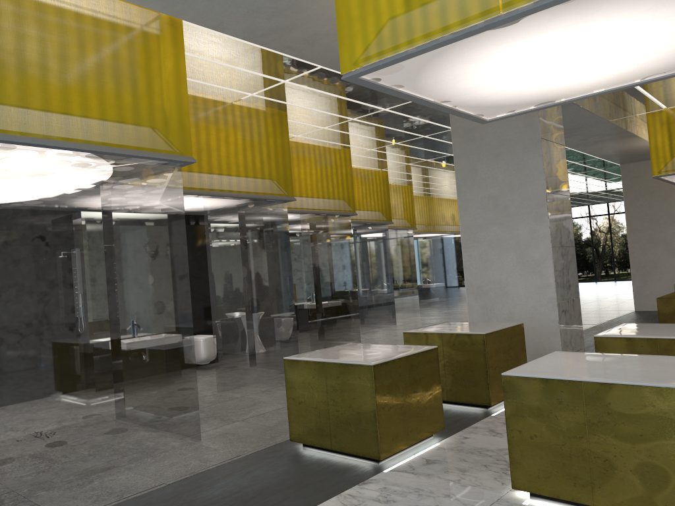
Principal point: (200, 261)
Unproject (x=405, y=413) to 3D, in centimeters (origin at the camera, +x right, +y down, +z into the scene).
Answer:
(239, 178, 657)

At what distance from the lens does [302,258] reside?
21.4 m

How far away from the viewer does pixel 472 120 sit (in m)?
7.69

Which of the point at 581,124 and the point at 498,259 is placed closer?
the point at 498,259

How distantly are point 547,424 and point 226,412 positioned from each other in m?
5.19

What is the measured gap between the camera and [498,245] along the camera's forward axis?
429 inches

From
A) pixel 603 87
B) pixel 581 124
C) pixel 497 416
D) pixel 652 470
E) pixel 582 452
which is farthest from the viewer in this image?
pixel 581 124

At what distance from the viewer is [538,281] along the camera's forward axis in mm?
10401

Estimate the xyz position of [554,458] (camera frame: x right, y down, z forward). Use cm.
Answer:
(306, 171, 488)

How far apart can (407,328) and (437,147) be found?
6.33m

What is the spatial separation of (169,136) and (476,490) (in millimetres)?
5439

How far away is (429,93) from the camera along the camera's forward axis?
6.44m

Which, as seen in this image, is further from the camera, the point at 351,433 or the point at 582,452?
the point at 351,433

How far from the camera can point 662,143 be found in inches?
596

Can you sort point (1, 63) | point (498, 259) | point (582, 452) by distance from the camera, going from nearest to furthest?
point (582, 452) → point (1, 63) → point (498, 259)

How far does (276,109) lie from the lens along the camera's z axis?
12530mm

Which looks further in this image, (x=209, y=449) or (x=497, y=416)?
(x=497, y=416)

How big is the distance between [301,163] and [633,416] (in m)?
11.8

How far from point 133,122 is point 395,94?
10.5 ft

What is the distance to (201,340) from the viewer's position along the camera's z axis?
13700 millimetres

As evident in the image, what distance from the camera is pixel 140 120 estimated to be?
24.1 feet

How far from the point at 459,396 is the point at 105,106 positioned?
260 inches

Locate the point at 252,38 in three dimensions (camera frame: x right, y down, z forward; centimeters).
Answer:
(69, -296, 747)
